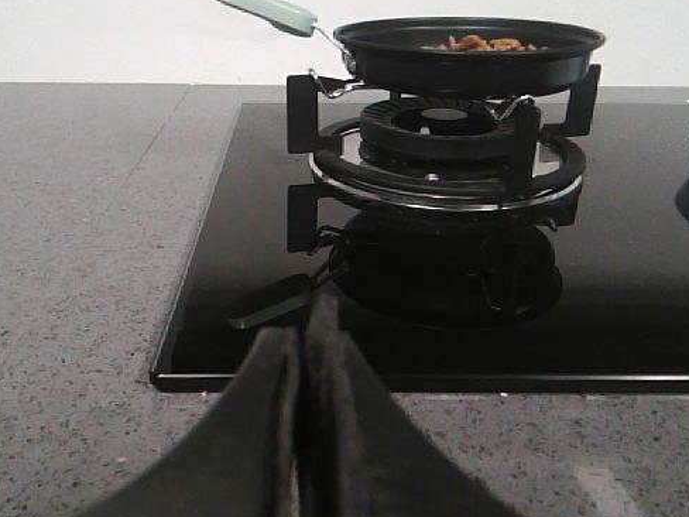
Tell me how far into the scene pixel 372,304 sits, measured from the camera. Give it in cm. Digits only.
29.9
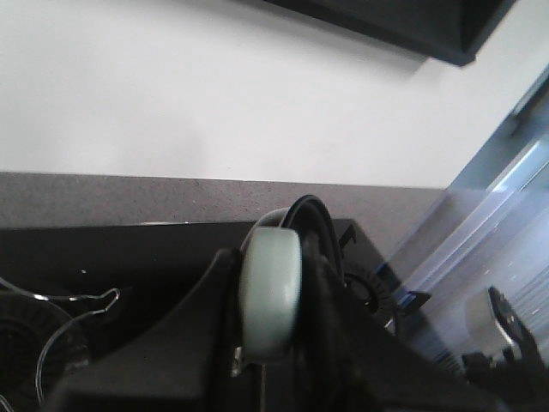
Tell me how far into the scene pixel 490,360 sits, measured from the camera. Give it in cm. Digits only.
34.0
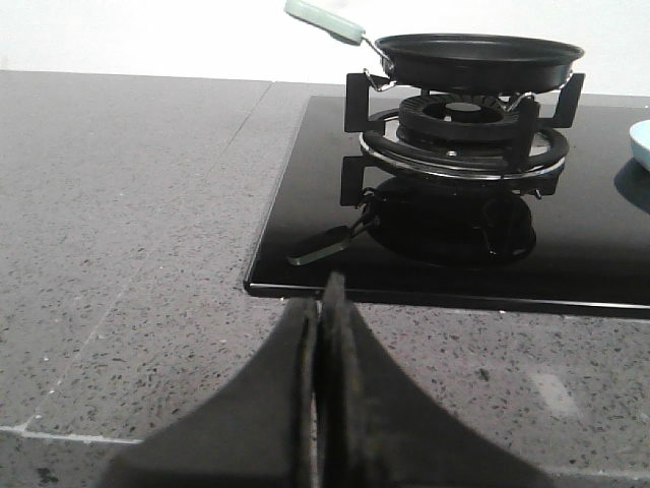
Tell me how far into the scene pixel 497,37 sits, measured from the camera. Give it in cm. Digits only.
48.1
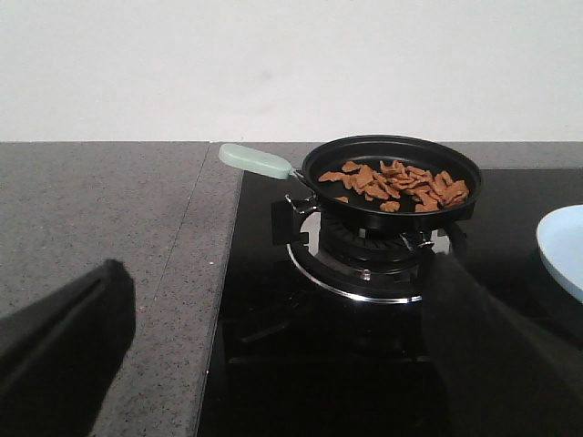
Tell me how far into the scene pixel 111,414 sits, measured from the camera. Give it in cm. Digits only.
30.7
